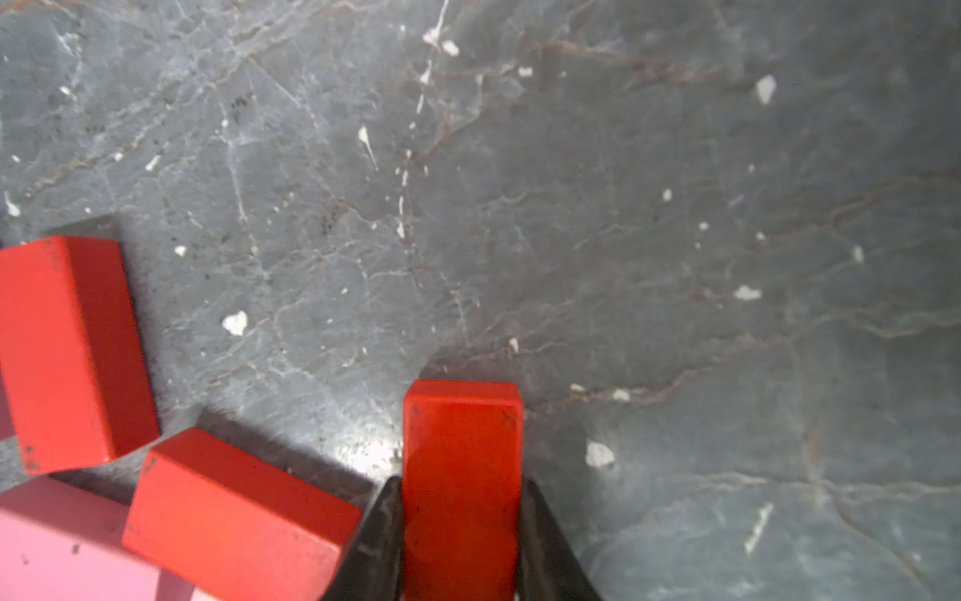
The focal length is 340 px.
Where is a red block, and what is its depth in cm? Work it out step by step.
Location: (462, 418)
Edge pixels: (402, 489), (520, 493)
Span in the image = sqrt((520 - 402)^2 + (493 - 489)^2) = 118 px
Actual span ≈ 2.9 cm
Distance from the camera = focal length * actual span / span in the image = 340 * 2.9 / 118 = 8.4 cm
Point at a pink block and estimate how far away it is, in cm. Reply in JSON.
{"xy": [65, 558], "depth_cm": 9.8}
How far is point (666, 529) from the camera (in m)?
0.093
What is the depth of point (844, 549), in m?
0.089
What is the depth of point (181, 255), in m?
0.104
